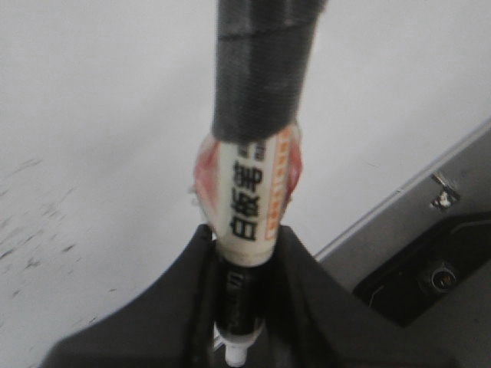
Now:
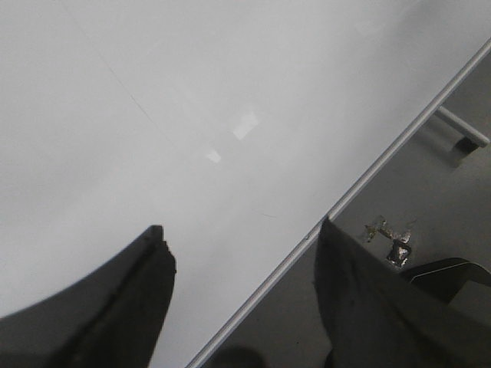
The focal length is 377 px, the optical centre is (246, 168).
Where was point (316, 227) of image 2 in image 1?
[414, 180]
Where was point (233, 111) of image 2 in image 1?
[378, 36]
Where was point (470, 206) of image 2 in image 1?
out of view
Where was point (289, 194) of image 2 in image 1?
[402, 142]
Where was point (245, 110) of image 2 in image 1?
[391, 37]
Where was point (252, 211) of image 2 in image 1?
[358, 158]
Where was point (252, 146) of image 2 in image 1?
[384, 82]
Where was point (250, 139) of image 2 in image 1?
[384, 74]
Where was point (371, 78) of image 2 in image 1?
out of view
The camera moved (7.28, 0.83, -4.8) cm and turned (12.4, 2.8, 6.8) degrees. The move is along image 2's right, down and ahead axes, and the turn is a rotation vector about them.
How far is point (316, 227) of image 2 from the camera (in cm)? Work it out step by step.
Match in image 1: (414, 180)
Lens distortion: small
Corrected for the turn = (414, 180) rotated by (-12.4, -2.8, -6.8) degrees = (401, 243)
Parallax in x = 401 - 316 = 85 px
Pixels from centre = 401 - 246 = 155 px
Depth = (focal length * move right - pixels from centre * move ahead) / parallax = (377 * 7.28 - 155 * (-4.8)) / 85 = (2744.56 - (-744)) / 85 = 3488.56 / 85 = 41.0 cm
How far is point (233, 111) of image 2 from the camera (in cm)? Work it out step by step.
Match in image 1: (378, 36)
Lens distortion: small
Corrected for the turn = (378, 36) rotated by (-12.4, -2.8, -6.8) degrees = (341, 111)
Parallax in x = 341 - 233 = 108 px
Pixels from centre = 341 - 246 = 95 px
Depth = (focal length * move right - pixels from centre * move ahead) / parallax = (377 * 7.28 - 95 * (-4.8)) / 108 = (2744.56 - (-456)) / 108 = 3200.56 / 108 = 29.6 cm
